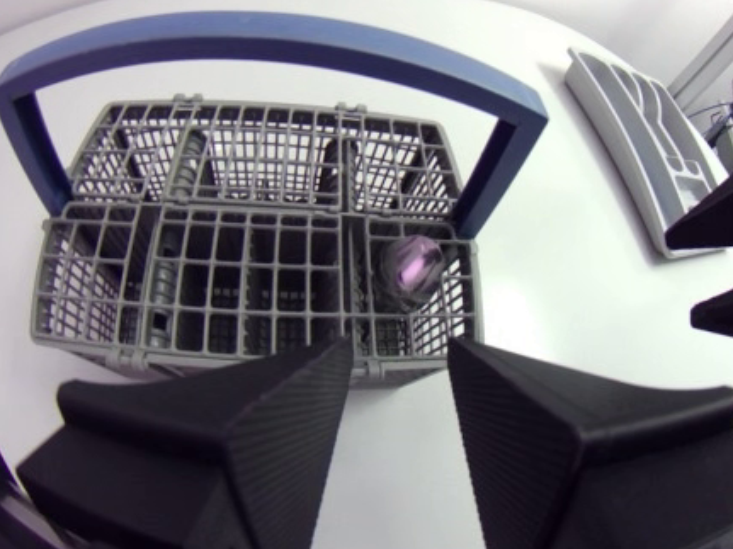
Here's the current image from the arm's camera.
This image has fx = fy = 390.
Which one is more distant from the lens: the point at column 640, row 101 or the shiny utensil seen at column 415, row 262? point at column 640, row 101
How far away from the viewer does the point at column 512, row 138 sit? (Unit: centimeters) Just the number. 12.7
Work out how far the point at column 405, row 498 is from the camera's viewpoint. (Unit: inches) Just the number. 9.5
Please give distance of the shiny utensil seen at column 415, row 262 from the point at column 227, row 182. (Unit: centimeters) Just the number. 9.7
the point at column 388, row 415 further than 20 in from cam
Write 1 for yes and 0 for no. 0
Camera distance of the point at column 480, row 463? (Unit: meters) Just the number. 0.076
